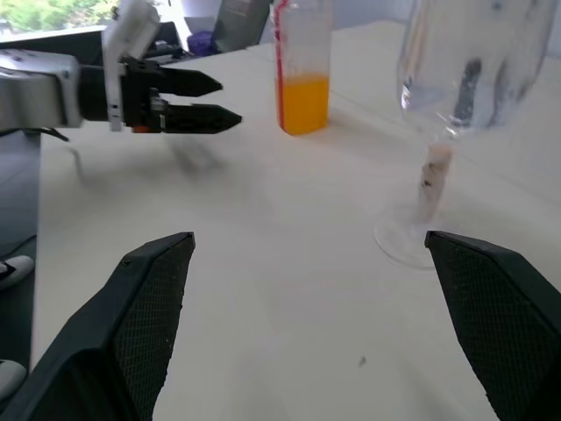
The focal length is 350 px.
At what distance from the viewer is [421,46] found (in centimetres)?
17.4

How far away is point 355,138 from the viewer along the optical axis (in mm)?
397

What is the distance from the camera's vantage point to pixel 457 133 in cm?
18.7

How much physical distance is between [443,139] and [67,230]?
297 millimetres

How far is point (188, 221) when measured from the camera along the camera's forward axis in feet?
0.97

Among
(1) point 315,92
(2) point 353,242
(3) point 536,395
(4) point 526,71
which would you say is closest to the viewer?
(3) point 536,395

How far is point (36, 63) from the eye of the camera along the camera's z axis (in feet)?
0.97

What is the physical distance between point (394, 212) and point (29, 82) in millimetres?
322

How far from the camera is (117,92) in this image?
303 mm

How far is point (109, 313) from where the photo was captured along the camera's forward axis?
0.199ft

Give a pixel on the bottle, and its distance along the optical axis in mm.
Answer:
[302, 61], 363 mm

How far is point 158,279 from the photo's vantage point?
7.5 centimetres

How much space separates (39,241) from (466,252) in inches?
12.53

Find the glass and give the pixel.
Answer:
[456,80]

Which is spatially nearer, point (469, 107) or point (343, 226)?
point (469, 107)

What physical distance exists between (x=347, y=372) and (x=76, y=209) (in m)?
0.27

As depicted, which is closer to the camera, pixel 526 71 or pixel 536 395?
pixel 536 395

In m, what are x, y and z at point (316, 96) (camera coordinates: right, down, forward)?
(0.049, -0.128, 0.391)

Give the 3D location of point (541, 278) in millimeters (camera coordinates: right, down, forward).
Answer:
(54, 14, 68)
